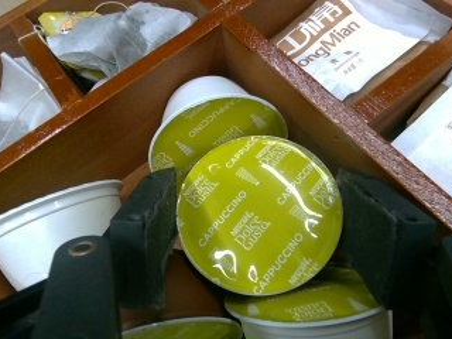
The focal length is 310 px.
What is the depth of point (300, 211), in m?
0.08
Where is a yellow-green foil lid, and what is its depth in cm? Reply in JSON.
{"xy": [260, 213], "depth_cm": 8.9}
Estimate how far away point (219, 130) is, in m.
0.11
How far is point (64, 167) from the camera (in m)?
0.12
